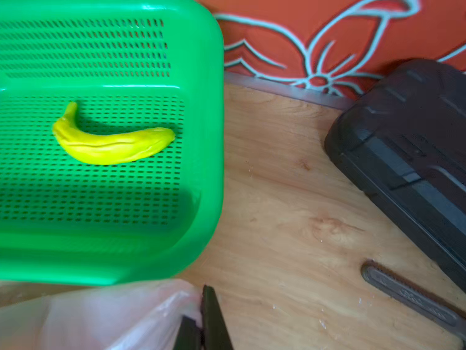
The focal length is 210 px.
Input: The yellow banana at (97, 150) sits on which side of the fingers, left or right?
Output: left
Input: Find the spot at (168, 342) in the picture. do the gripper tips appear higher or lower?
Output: higher
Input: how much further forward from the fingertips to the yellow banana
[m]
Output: 0.168
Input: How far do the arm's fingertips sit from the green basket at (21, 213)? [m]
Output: 0.276
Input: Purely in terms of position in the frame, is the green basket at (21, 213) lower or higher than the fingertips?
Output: higher
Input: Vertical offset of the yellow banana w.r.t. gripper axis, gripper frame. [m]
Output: 0.008 up
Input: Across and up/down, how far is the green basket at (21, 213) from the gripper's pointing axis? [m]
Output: 0.222 left and 0.063 down
